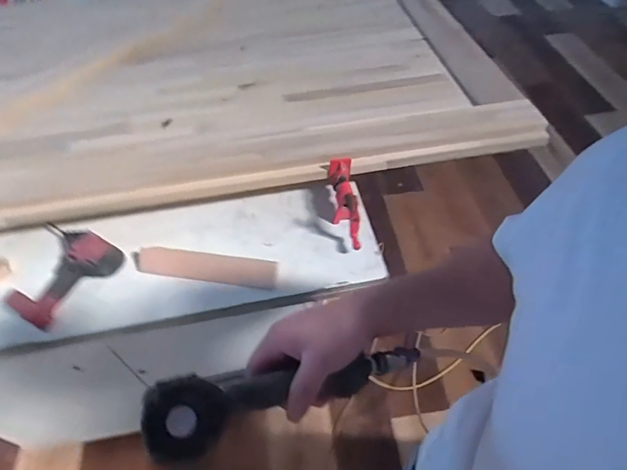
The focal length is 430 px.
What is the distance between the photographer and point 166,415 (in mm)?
296

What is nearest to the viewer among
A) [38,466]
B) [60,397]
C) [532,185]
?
[60,397]

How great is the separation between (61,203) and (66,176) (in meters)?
0.08

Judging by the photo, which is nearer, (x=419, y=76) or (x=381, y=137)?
(x=381, y=137)

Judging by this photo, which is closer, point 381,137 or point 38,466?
point 381,137

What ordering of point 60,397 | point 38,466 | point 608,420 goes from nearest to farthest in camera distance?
point 608,420 < point 60,397 < point 38,466

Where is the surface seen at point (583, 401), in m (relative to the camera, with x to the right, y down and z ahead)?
(0.197, 0.122, 0.310)

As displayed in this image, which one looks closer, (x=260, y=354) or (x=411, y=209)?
(x=260, y=354)

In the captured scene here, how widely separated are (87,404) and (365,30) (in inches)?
51.82

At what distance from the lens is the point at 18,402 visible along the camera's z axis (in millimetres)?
1004

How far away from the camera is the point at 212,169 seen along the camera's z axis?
35.78 inches

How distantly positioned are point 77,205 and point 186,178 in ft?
0.73

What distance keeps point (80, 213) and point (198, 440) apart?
72.9 centimetres

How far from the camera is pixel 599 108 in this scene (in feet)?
7.22

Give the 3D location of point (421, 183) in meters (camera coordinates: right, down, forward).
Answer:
(0.490, -0.235, 1.927)

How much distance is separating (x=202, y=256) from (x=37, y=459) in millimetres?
925

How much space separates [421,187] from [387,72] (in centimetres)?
88.7

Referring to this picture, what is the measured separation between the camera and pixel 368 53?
1.23 metres

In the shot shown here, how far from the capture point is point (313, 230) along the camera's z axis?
89.6cm

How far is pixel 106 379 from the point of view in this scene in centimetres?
102.5

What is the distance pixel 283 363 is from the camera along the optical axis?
0.38m

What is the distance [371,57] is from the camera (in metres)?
1.22

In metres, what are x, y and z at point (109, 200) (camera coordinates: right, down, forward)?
(-0.418, -0.070, 0.872)
